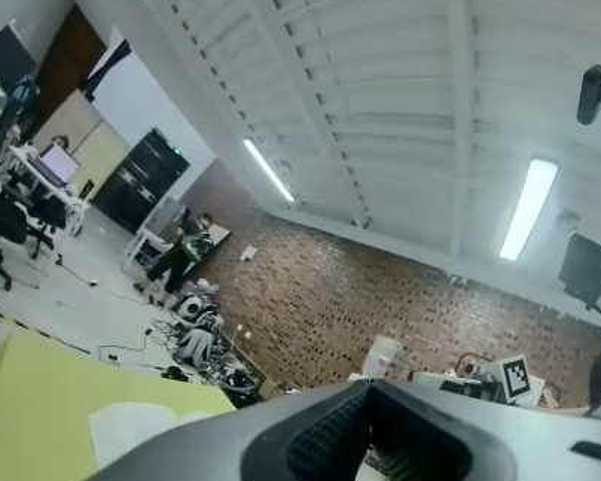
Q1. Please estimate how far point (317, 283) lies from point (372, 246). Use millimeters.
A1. 1008

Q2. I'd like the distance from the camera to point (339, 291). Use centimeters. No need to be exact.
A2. 310

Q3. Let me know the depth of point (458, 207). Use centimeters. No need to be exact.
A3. 188

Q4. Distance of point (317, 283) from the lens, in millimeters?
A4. 3369

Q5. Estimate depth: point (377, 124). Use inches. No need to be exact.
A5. 80

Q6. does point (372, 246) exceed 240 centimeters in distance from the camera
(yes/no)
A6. yes

